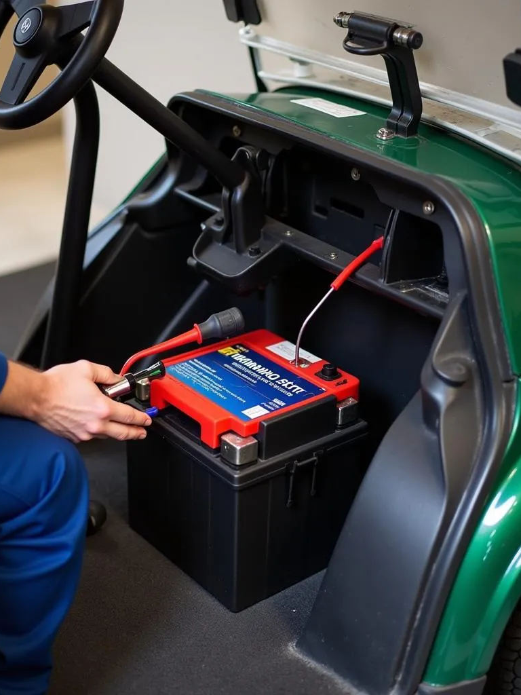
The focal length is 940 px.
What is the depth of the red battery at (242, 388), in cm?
144.0
